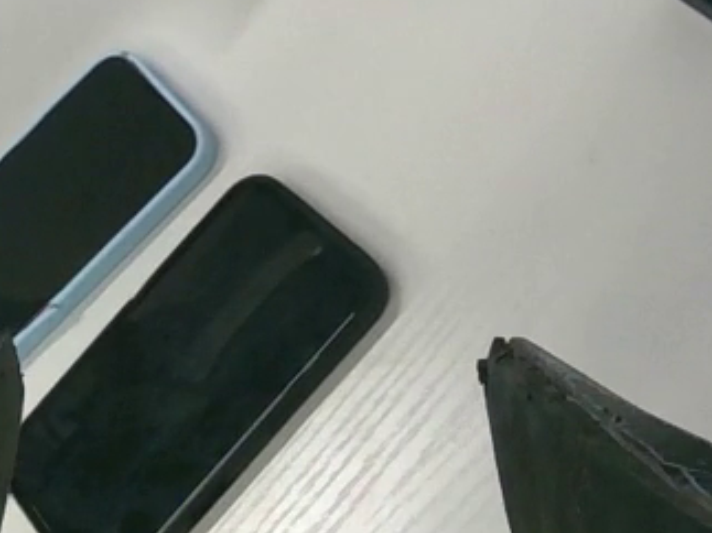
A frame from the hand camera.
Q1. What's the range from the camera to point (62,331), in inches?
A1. Depth: 14.3 in.

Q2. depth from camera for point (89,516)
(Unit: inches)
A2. I'd say 12.8 in.

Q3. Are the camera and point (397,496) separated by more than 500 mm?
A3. nope

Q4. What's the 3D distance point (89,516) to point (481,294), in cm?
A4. The distance is about 15.5 cm.

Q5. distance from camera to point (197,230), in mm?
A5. I'd estimate 350 mm.

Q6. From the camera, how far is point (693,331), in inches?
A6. Maybe 11.8 in.

